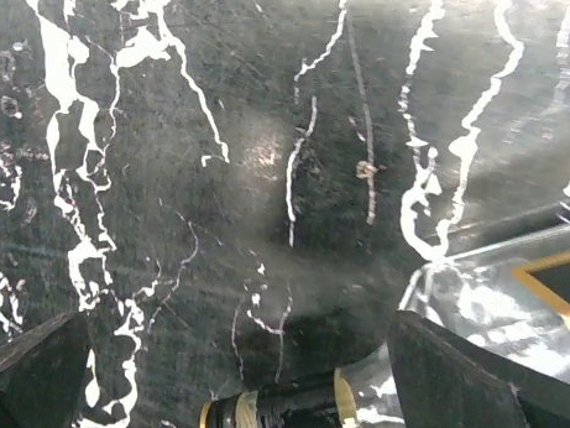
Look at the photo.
Depth of the spot at (62,6) from the viewer?
[A] 18.1 centimetres [B] 37.4 centimetres
Answer:
[A]
Next: depth of the spot at (239,110) minus depth of the spot at (401,317).
[A] 0.7 centimetres [B] 4.6 centimetres [C] 2.5 centimetres [D] 1.3 centimetres
Answer:
[B]
Need depth of the spot at (365,396) from the camera.
[A] 18.1 centimetres [B] 9.1 centimetres
Answer:
[A]
What is the true 3D distance from the spot at (132,123) to the spot at (283,342)?
[A] 10.4 centimetres [B] 6.2 centimetres
Answer:
[A]
